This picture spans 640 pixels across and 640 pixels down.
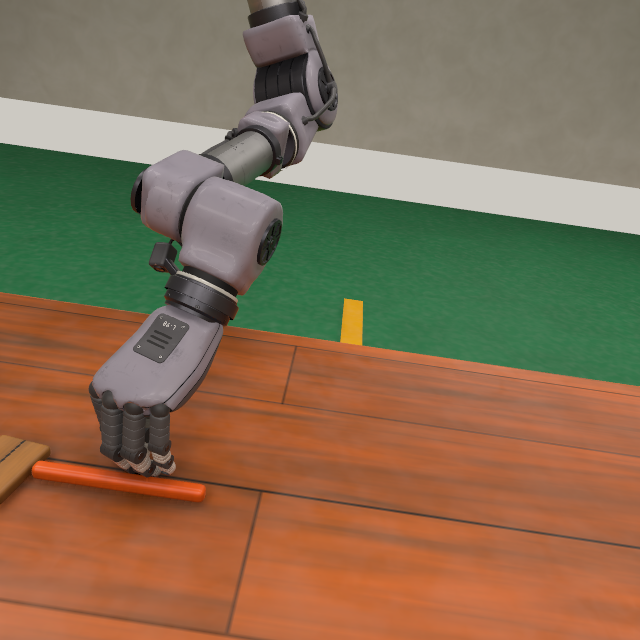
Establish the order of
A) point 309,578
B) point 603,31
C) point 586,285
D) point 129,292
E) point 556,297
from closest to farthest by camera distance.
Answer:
point 309,578 < point 129,292 < point 556,297 < point 586,285 < point 603,31

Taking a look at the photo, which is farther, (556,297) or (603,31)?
(603,31)

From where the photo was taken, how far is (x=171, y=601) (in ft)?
1.33

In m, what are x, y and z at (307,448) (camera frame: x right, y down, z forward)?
(-0.013, 0.129, 0.577)

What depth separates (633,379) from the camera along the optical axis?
2651 millimetres

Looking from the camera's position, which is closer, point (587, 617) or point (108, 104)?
point (587, 617)

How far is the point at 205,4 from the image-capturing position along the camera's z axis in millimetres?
7155

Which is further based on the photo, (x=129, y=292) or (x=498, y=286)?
(x=498, y=286)

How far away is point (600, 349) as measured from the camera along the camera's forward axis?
290.3cm

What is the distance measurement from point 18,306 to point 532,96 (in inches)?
306.45

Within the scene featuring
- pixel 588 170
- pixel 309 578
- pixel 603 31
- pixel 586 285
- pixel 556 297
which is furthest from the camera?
pixel 588 170

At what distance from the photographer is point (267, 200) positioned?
0.49 metres

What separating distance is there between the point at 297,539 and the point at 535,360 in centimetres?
245.5

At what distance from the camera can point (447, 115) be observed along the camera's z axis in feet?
24.58

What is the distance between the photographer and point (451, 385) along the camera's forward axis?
726mm

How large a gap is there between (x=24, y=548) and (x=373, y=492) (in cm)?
28.9

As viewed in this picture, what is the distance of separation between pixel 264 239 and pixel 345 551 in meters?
0.27

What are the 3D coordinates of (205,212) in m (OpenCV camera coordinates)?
(-0.096, -0.090, 0.484)

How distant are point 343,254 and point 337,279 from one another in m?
0.46

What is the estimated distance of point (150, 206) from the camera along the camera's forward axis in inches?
19.69

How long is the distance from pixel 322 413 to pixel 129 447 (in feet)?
0.77

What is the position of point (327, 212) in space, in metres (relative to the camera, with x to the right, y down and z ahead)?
(0.060, -0.861, 4.603)

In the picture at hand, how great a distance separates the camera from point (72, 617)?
38.6 cm
